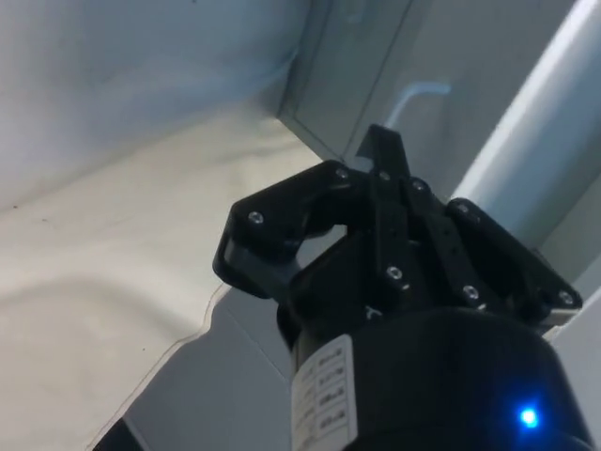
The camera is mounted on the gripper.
camera range to the surface at (3, 232) = 470 mm
the surface at (161, 176) rearward offset from the surface at (83, 80) = 130 mm
closer: the surface at (39, 411) or the surface at (161, 379) = The surface at (39, 411)
the surface at (101, 106) distance to camera = 450 mm
